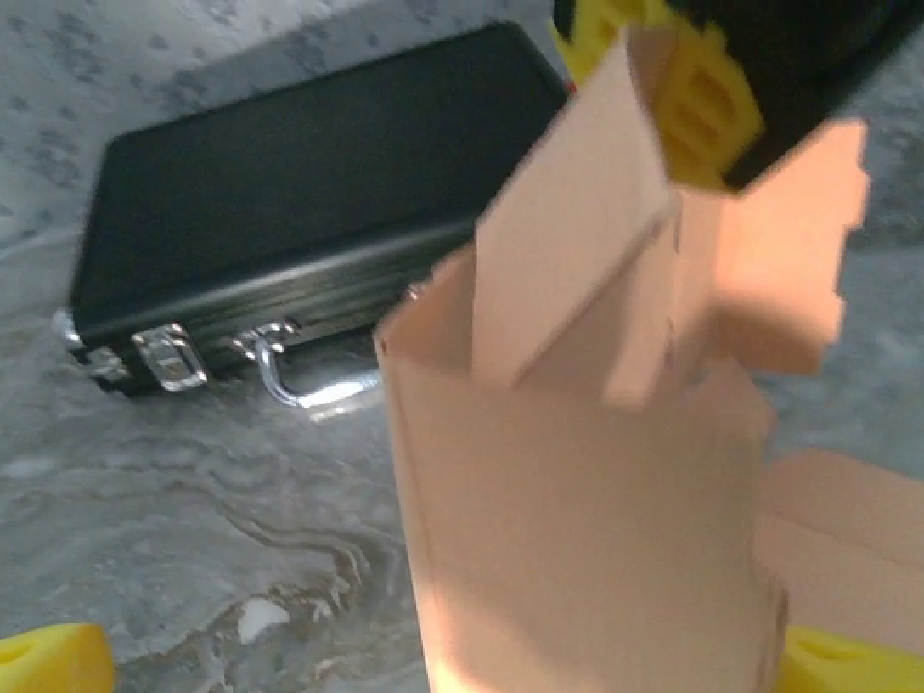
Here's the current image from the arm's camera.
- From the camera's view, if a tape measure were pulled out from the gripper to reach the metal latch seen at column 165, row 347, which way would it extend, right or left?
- Left.
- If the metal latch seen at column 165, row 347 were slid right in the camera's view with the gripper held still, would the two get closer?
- Yes.
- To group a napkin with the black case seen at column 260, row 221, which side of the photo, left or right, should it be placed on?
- Left.
